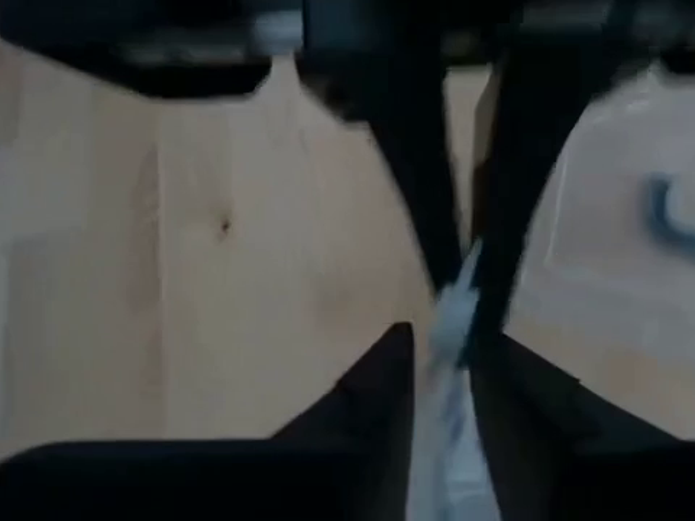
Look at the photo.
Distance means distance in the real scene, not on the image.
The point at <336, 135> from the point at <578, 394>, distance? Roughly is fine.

25 cm

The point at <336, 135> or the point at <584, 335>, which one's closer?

the point at <584, 335>

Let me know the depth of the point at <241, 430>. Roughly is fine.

25 cm

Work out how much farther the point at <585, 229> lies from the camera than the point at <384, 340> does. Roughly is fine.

16 cm

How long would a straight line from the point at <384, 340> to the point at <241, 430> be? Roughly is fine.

18 cm

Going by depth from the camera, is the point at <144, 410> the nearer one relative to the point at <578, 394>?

no

